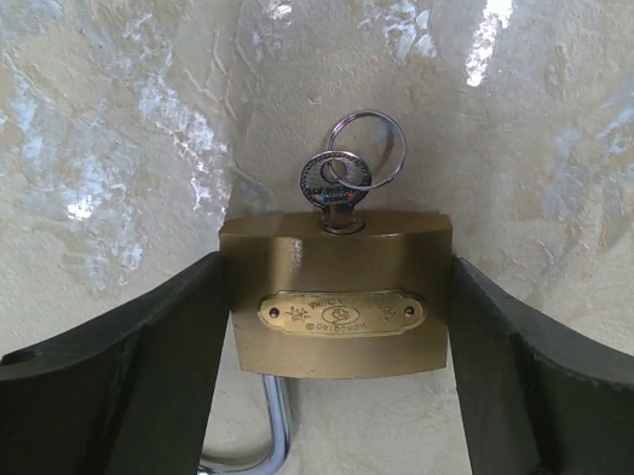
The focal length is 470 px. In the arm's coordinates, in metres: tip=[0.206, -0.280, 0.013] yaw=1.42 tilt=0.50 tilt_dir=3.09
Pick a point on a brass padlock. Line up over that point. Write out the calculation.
Brass padlock: at (341, 290)
Spot straight below the gripper: (338, 266)
Error right in the image ≈ 0.003 m
Error up in the image ≈ 0.001 m
Image right, in the arm's axes = (cos(yaw), sin(yaw)) = (cos(1.42), sin(1.42)) = (0.150, 0.989)
Image up, in the arm's axes = (-sin(yaw), cos(yaw)) = (-0.989, 0.150)
Move = error right × image right + error up × image up = 0.003 × (0.150, 0.989) + 0.001 × (-0.989, 0.150) = (-0.001, 0.003) m
New position = tip + move = (0.206, -0.280) + (-0.001, 0.003) = (0.205, -0.277) m
Length of the move = √((-0.001)² + 0.003²) = 0.003 m
Lined up to begin with (within 0.02 m)? 0.003 < 0.02, so yes
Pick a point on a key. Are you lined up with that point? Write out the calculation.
Key: at (326, 193)
Spot straight below the gripper: (338, 266)
Error right in the image ≈ -0.002 m
Error up in the image ≈ 0.027 m
Image right, in the arm's axes = (cos(yaw), sin(yaw)) = (cos(1.42), sin(1.42)) = (0.150, 0.989)
Image up, in the arm's axes = (-sin(yaw), cos(yaw)) = (-0.989, 0.150)
Move = error right × image right + error up × image up = -0.002 × (0.150, 0.989) + 0.027 × (-0.989, 0.150) = (-0.027, 0.002) m
New position = tip + move = (0.206, -0.280) + (-0.027, 0.002) = (0.179, -0.278) m
Length of the move = √((-0.027)² + 0.002²) = 0.027 m
Lined up (within 0.02 m)? 0.027 ≥ 0.02, so no
